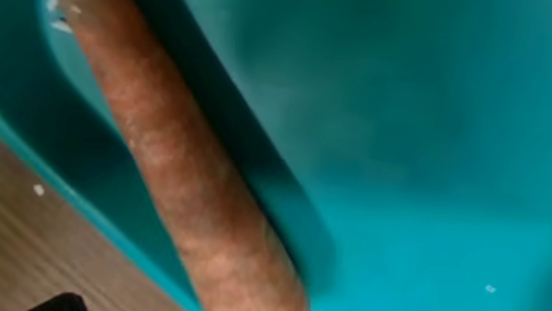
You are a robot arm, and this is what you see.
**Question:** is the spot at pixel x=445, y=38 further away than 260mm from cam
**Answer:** No

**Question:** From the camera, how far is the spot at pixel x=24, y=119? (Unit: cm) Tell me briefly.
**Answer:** Seen from the camera, the spot at pixel x=24, y=119 lies at a depth of 13.2cm.

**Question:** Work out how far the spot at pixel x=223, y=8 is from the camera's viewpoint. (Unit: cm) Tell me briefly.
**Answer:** The z-distance from the camera to the spot at pixel x=223, y=8 is 12.0cm.

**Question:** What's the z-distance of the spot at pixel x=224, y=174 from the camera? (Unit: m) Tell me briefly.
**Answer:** Seen from the camera, the spot at pixel x=224, y=174 lies at a depth of 0.131m.

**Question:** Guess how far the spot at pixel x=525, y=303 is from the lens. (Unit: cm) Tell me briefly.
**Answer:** The spot at pixel x=525, y=303 appears at a camera distance of 16.0cm.

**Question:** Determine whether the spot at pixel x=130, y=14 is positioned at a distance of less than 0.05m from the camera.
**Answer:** No

